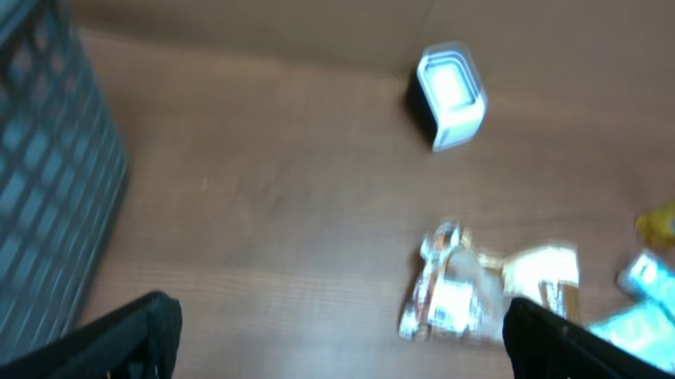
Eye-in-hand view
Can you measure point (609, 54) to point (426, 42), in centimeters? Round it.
31 cm

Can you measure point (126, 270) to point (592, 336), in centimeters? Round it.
44 cm

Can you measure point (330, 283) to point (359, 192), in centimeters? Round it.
14 cm

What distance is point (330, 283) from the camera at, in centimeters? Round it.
42 cm

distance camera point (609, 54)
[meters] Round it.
0.57 m

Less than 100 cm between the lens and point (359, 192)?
yes

